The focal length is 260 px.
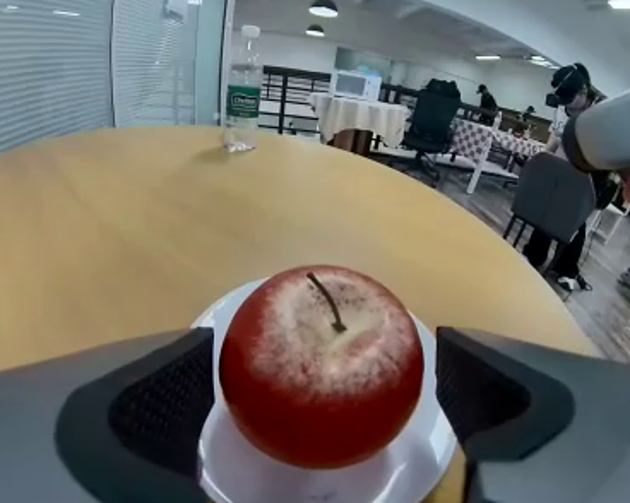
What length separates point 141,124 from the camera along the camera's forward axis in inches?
44.62

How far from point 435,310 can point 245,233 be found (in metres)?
0.19

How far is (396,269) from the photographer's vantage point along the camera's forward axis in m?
0.23

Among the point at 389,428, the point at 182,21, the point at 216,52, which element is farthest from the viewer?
the point at 216,52

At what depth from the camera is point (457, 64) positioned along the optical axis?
3.73 m

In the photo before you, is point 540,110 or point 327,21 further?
point 540,110

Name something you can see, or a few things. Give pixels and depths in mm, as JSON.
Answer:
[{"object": "round red apple", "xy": [322, 363], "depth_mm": 65}]

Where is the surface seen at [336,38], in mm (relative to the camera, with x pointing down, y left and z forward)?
(-3604, -336, 3484)

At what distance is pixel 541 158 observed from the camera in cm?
98.1

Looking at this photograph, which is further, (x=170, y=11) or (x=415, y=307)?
(x=170, y=11)

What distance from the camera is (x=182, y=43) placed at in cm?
129.9

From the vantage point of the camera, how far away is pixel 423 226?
1.013 ft

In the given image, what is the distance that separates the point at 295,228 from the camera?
0.893 ft

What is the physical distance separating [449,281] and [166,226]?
0.28m

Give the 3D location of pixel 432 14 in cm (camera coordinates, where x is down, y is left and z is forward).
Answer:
(-408.6, -204.8, 310.8)

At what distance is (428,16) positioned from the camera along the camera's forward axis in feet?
10.39

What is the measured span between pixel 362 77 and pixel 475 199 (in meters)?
1.78

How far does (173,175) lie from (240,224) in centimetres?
16.8
